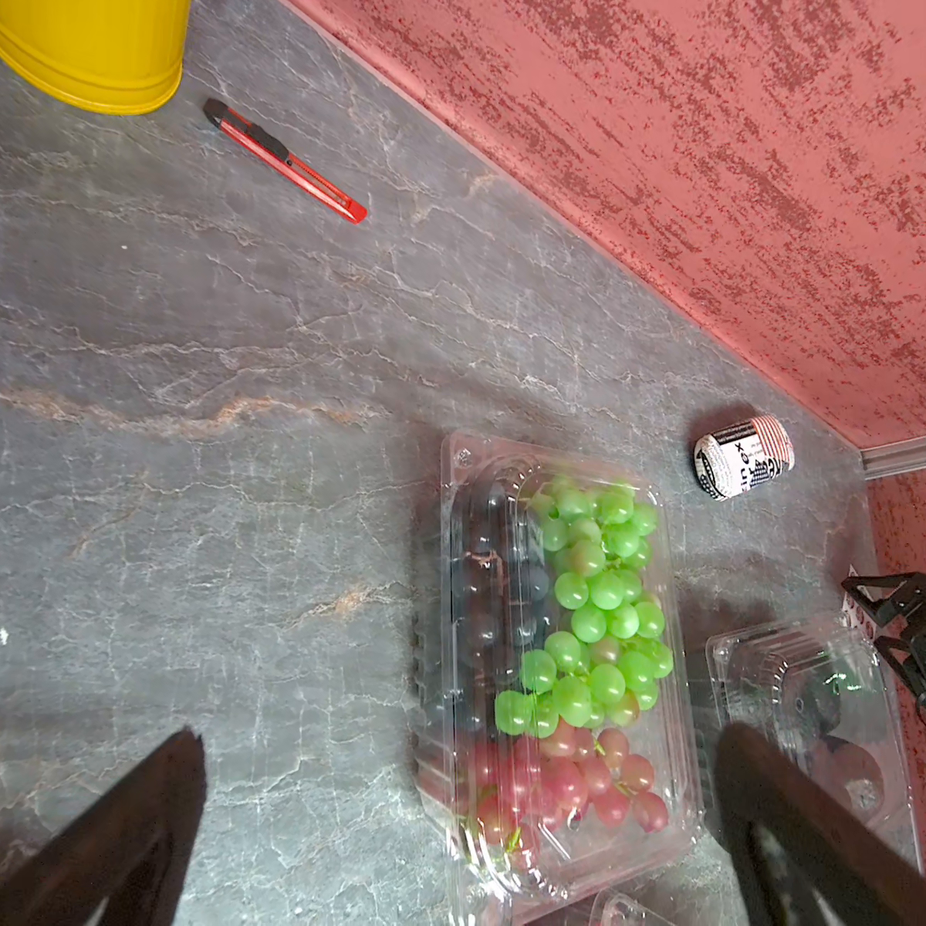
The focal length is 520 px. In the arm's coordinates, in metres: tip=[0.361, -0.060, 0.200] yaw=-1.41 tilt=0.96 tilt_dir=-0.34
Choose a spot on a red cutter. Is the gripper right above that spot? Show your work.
Red cutter: pixel (231, 123)
Going straight down, the gripper lands at: (234, 691)
Gap right in the picture ≈ -0.041 m
Gap up in the picture ≈ 0.288 m
Picture right, in the arm's axes = (cos(yaw), sin(yaw)) = (cos(-1.41), sin(-1.41)) = (0.160, -0.987)
Picture up, in the arm's axes = (-sin(yaw), cos(yaw)) = (0.987, 0.160)
Move = gap right · picture right + gap up · picture up = -0.041 · (0.160, -0.987) + 0.288 · (0.987, 0.160) = (0.278, 0.087) m
Goal = tip + move = (0.361, -0.060) + (0.278, 0.087) = (0.639, 0.027) m
Distance to move = √(0.278² + 0.087²) = 0.291 m
Lined up (within 0.02 m)? 0.291 ≥ 0.02, so no
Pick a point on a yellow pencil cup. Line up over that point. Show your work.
Yellow pencil cup: pixel (98, 52)
Going straight down, the gripper lands at: (234, 691)
Gap right in the picture ≈ -0.102 m
Gap up in the picture ≈ 0.265 m
Picture right, in the arm's axes = (cos(yaw), sin(yaw)) = (cos(-1.41), sin(-1.41)) = (0.160, -0.987)
Picture up, in the arm's axes = (-sin(yaw), cos(yaw)) = (0.987, 0.160)
Move = gap right · picture right + gap up · picture up = -0.102 · (0.160, -0.987) + 0.265 · (0.987, 0.160) = (0.245, 0.143) m
Goal = tip + move = (0.361, -0.060) + (0.245, 0.143) = (0.606, 0.083) m
Distance to move = √(0.245² + 0.143²) = 0.284 m
Lined up already (within 0.02 m)? 0.284 ≥ 0.02, so no
